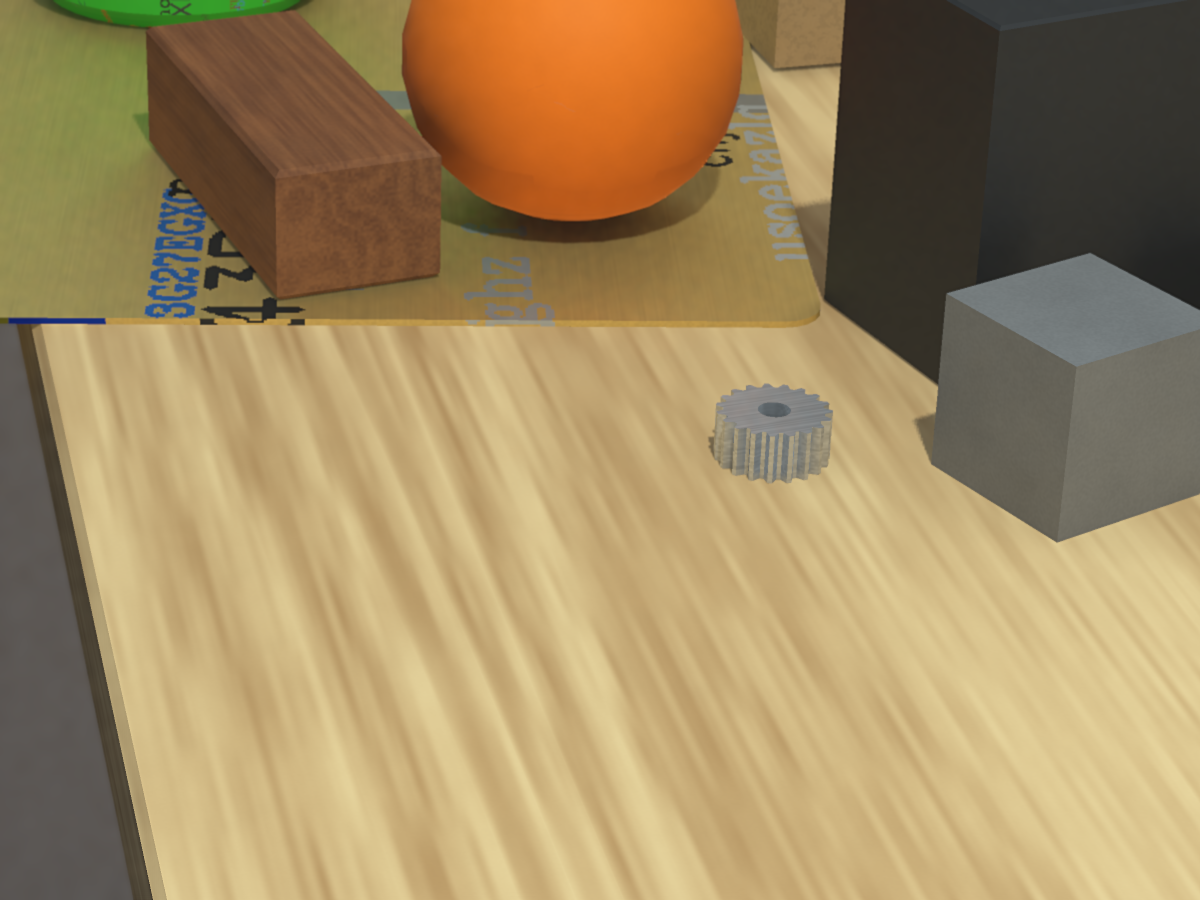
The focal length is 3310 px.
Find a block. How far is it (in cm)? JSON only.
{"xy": [294, 154], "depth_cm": 74.6}
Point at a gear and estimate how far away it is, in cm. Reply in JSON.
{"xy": [772, 433], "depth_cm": 68.1}
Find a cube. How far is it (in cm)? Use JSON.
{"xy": [1070, 396], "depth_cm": 65.2}
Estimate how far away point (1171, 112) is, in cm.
71.1
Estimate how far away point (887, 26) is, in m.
0.717
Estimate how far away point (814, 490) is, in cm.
68.3
